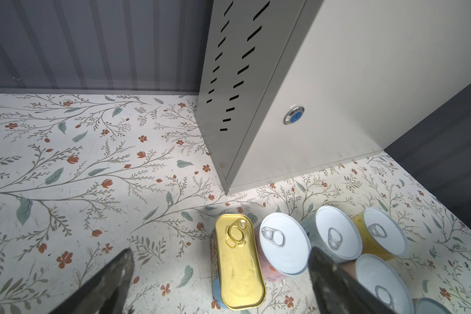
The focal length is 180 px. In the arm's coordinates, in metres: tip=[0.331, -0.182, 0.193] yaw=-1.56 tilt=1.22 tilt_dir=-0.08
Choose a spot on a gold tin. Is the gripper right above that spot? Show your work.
Gold tin: pixel (234, 256)
Spot straight below the gripper: (186, 301)
Error right in the picture ≈ 0.051 m
Error up in the picture ≈ 0.038 m
Picture right, in the arm's axes = (cos(yaw), sin(yaw)) = (cos(-1.56), sin(-1.56)) = (0.011, -1.000)
Picture up, in the arm's axes = (-sin(yaw), cos(yaw)) = (1.000, 0.011)
Move = error right · picture right + error up · picture up = 0.051 · (0.011, -1.000) + 0.038 · (1.000, 0.011) = (0.039, -0.051) m
Goal = tip + move = (0.331, -0.182) + (0.039, -0.051) = (0.370, -0.233) m
Length of the move = √(0.039² + (-0.051)²) = 0.064 m
Lined up (within 0.02 m)? 0.064 ≥ 0.02, so no
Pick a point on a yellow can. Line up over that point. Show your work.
Yellow can: pixel (384, 239)
Spot straight below the gripper: (186, 301)
Error right in the picture ≈ 0.300 m
Error up in the picture ≈ 0.071 m
Picture right, in the arm's axes = (cos(yaw), sin(yaw)) = (cos(-1.56), sin(-1.56)) = (0.011, -1.000)
Picture up, in the arm's axes = (-sin(yaw), cos(yaw)) = (1.000, 0.011)
Move = error right · picture right + error up · picture up = 0.300 · (0.011, -1.000) + 0.071 · (1.000, 0.011) = (0.074, -0.299) m
Goal = tip + move = (0.331, -0.182) + (0.074, -0.299) = (0.405, -0.481) m
Length of the move = √(0.074² + (-0.299)²) = 0.308 m
Already lined up (within 0.02 m)? 0.308 ≥ 0.02, so no
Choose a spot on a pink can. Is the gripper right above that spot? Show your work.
Pink can: pixel (283, 244)
Spot straight below the gripper: (186, 301)
Error right in the picture ≈ 0.117 m
Error up in the picture ≈ 0.052 m
Picture right, in the arm's axes = (cos(yaw), sin(yaw)) = (cos(-1.56), sin(-1.56)) = (0.011, -1.000)
Picture up, in the arm's axes = (-sin(yaw), cos(yaw)) = (1.000, 0.011)
Move = error right · picture right + error up · picture up = 0.117 · (0.011, -1.000) + 0.052 · (1.000, 0.011) = (0.053, -0.116) m
Goal = tip + move = (0.331, -0.182) + (0.053, -0.116) = (0.384, -0.298) m
Length of the move = √(0.053² + (-0.116)²) = 0.128 m
Lined up (within 0.02 m)? 0.128 ≥ 0.02, so no
